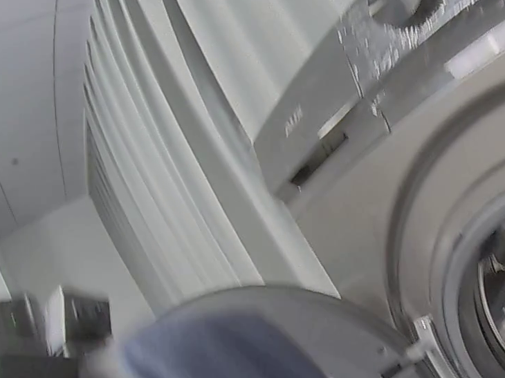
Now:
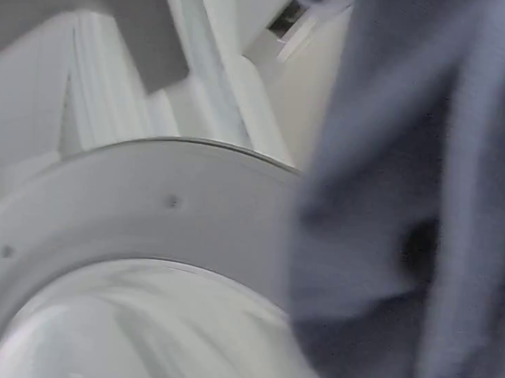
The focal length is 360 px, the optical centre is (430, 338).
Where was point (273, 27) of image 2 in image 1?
[294, 180]
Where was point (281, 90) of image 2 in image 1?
[306, 218]
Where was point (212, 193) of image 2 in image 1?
[283, 320]
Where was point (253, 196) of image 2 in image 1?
[308, 318]
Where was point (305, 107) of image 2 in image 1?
[326, 232]
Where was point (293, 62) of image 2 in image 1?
[311, 201]
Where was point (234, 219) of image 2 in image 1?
[299, 333]
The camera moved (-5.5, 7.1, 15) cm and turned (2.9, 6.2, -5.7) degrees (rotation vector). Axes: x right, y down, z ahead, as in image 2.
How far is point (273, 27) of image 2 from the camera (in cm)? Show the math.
In image 1: (294, 180)
Lens distortion: too large to triangulate
Depth by eye ≈ 22.5 cm
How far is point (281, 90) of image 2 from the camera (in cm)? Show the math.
In image 1: (306, 218)
Lens distortion: too large to triangulate
Depth by eye ≈ 26.3 cm
